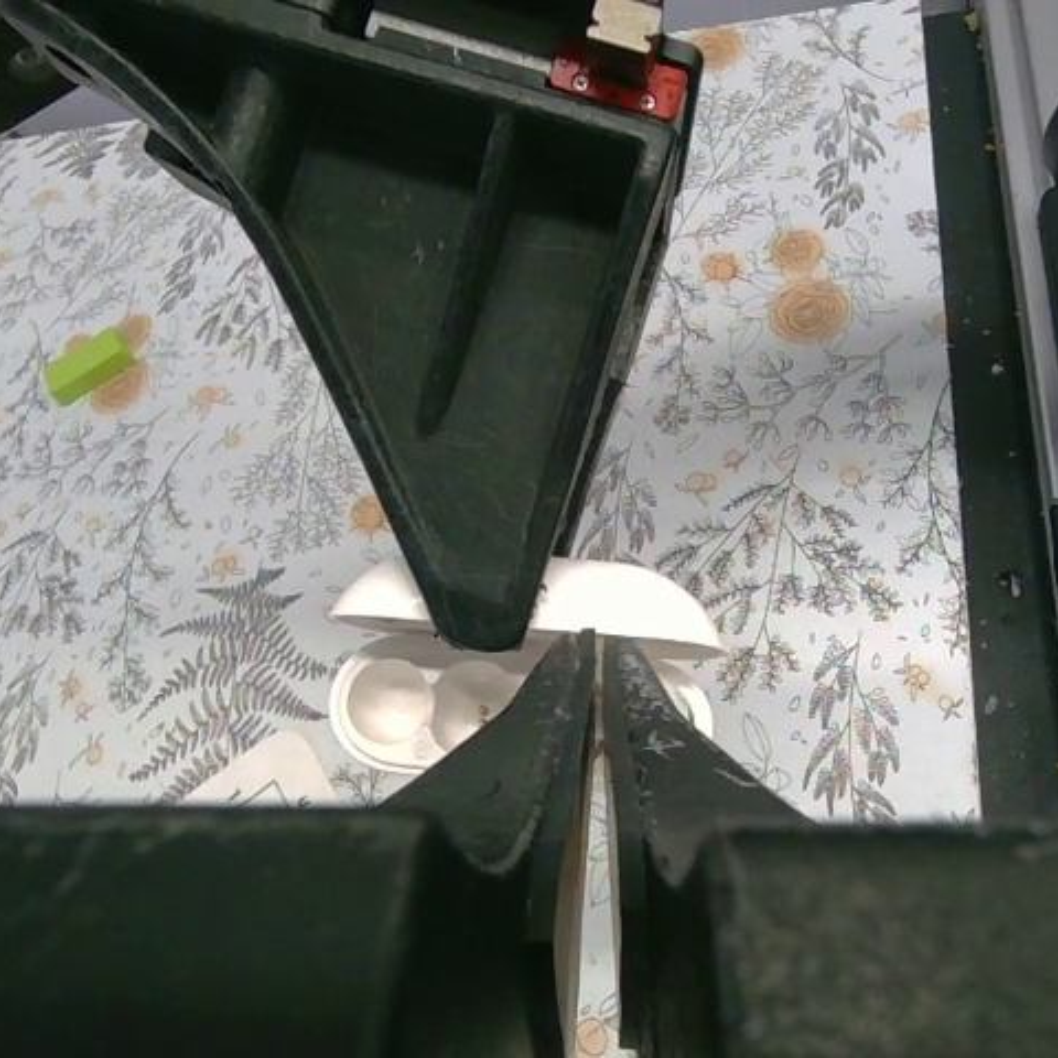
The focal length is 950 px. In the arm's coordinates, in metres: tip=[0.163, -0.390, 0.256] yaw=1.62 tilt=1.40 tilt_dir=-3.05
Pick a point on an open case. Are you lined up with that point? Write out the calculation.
Open case: at (406, 702)
Spot straight below the gripper: (758, 904)
Gap right in the image ≈ -0.036 m
Gap up in the image ≈ 0.000 m
Image right, in the arm's axes = (cos(yaw), sin(yaw)) = (cos(1.62), sin(1.62)) = (-0.049, 0.999)
Image up, in the arm's axes = (-sin(yaw), cos(yaw)) = (-0.999, -0.049)
Move = gap right × image right + gap up × image up = -0.036 × (-0.049, 0.999) + 0.000 × (-0.999, -0.049) = (0.002, -0.036) m
New position = tip + move = (0.163, -0.390) + (0.002, -0.036) = (0.165, -0.426) m
Distance to move = √(0.002² + (-0.036)²) = 0.036 m
Lined up (within 0.02 m)? 0.036 ≥ 0.02, so no
